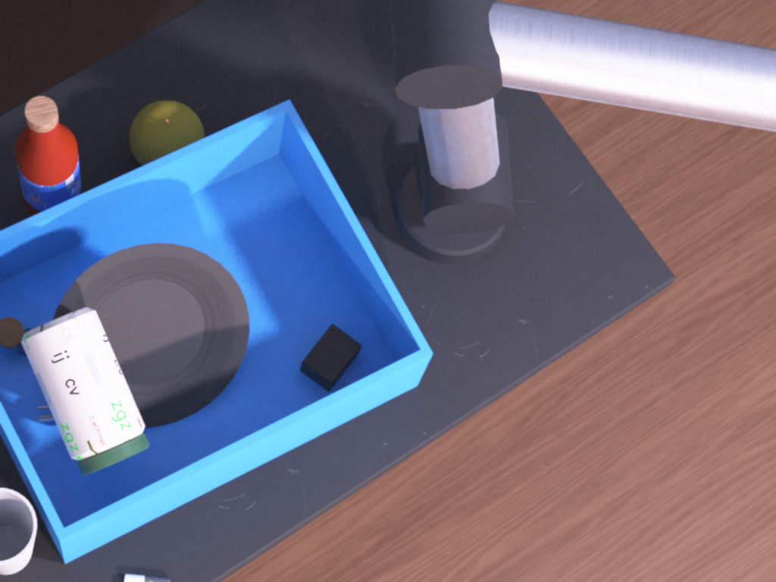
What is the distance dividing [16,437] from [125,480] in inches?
6.10

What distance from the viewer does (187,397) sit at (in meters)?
1.954

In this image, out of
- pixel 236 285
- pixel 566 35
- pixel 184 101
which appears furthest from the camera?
pixel 184 101

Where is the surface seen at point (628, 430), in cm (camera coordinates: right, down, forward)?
(36.6, 21.3, 294.7)

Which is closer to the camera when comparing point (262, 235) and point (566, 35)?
point (566, 35)

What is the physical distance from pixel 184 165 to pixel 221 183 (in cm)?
10.2

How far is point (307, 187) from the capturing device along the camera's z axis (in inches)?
79.39

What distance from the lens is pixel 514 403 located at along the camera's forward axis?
9.646ft

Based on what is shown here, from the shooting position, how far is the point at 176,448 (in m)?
1.952

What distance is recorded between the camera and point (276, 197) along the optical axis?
2049 millimetres

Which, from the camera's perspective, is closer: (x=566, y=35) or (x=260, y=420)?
(x=566, y=35)

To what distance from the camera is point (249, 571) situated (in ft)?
9.233

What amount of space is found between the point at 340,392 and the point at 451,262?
244 mm

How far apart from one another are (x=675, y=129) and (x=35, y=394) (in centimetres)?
146.8

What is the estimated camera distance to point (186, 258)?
1.890 m

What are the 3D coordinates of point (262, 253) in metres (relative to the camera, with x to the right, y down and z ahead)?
(-0.131, -0.039, 2.027)

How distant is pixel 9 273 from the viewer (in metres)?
1.975

